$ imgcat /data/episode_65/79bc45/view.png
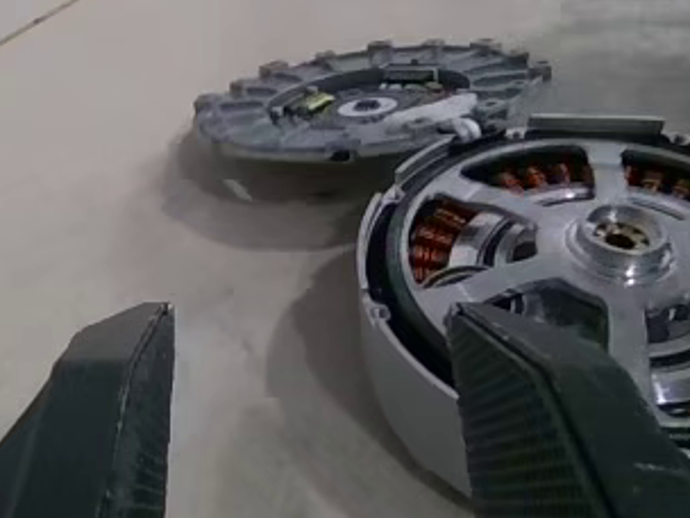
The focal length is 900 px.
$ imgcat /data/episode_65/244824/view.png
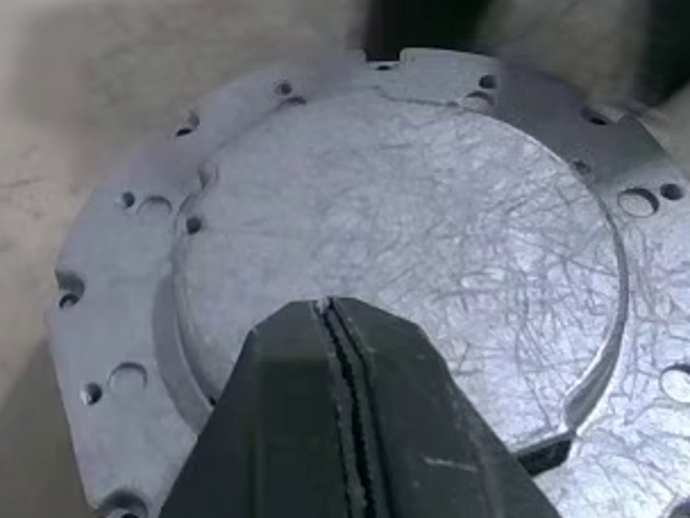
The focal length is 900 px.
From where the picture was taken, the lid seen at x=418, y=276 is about 11 centimeters away.
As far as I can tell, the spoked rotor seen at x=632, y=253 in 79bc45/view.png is 17 centimeters from the camera.
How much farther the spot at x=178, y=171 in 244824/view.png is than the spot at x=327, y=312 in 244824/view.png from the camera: 3 centimeters.
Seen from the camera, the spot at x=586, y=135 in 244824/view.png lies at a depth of 13 centimeters.
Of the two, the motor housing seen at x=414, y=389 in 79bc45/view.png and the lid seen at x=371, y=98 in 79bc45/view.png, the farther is the lid.
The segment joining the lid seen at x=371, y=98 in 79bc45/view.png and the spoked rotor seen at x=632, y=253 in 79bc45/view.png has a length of 8 centimeters.
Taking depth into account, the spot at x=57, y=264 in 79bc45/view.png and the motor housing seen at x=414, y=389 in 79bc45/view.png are 10 centimeters apart.
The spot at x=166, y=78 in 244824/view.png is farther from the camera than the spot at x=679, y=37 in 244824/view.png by 7 centimeters.
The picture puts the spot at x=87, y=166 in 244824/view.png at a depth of 17 centimeters.
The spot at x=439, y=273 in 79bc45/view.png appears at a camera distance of 18 centimeters.
